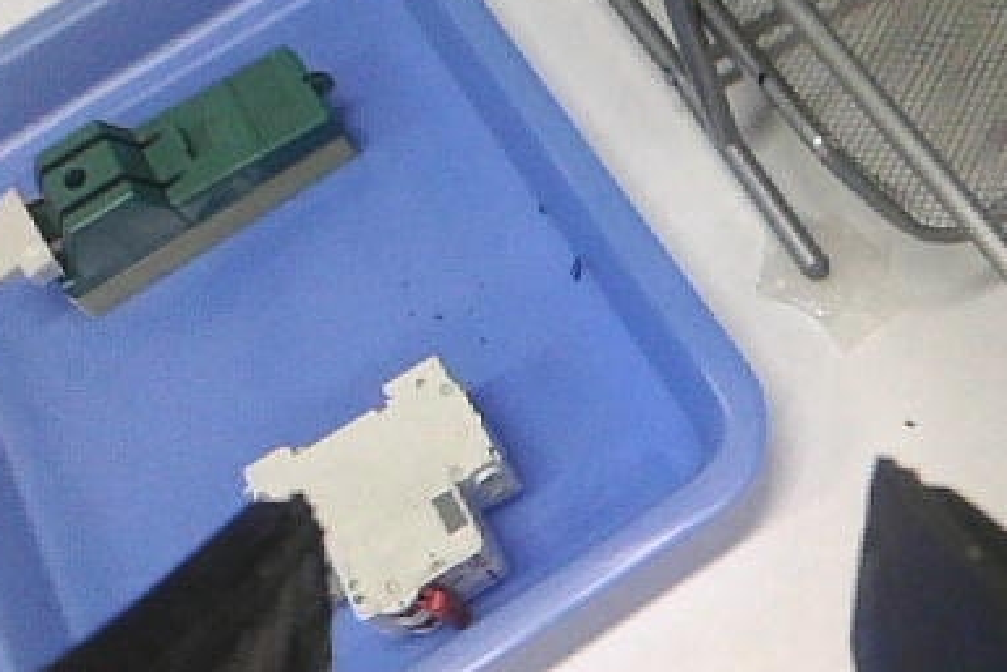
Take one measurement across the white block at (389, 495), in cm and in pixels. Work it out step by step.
Physical size ≈ 6.3 cm
Edge pixels: (346, 424), (446, 590)
Size in pixels = √((446 - 346)² + (590 - 424)²) = 194 px
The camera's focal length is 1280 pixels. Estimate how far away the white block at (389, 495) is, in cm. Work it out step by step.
Depth = focal length · physical size / size in pixels = 1280 · 6.3 / 194 = 41.6 cm
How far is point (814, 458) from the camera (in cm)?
41.5
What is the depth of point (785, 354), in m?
0.433
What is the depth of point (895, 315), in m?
0.432
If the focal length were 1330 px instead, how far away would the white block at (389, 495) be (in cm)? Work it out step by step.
Depth = focal length · physical size / size in pixels = 1330 · 6.3 / 194 = 43.2 cm
